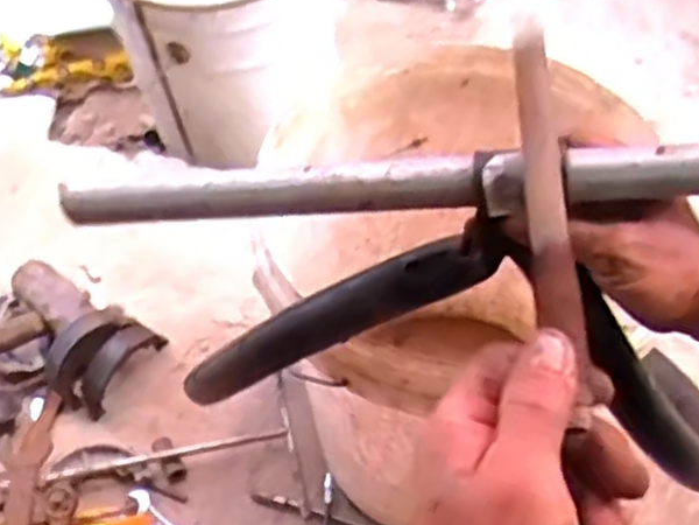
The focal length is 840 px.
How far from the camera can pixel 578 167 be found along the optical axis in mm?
428

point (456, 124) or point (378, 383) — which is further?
point (456, 124)

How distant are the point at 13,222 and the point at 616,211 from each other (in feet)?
2.786

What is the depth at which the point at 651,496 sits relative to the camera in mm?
803

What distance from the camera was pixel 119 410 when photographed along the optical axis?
92.4 cm

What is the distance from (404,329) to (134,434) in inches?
19.46

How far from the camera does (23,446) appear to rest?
0.881 m

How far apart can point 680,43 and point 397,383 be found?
104.8 centimetres

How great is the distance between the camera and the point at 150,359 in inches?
37.62

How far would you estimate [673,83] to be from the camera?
129.0cm

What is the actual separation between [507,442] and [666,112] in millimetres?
1079

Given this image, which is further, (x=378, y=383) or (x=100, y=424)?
(x=100, y=424)

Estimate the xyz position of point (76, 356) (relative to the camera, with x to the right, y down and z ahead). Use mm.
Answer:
(-292, 104, 902)

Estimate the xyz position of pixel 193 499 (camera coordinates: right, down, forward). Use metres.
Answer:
(-0.162, 0.248, 0.851)

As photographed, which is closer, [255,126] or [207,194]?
[207,194]

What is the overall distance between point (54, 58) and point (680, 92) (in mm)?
1007

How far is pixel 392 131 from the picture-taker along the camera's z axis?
2.493 ft

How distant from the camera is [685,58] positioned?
1.339 m

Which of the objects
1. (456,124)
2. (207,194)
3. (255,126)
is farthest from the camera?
(255,126)

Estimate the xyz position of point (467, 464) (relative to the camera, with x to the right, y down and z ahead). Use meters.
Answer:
(0.042, 0.072, 0.288)

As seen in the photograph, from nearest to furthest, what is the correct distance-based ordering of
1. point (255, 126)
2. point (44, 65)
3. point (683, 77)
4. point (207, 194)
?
point (207, 194)
point (255, 126)
point (683, 77)
point (44, 65)

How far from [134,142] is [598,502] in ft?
4.018

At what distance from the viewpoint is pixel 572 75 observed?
0.671 metres
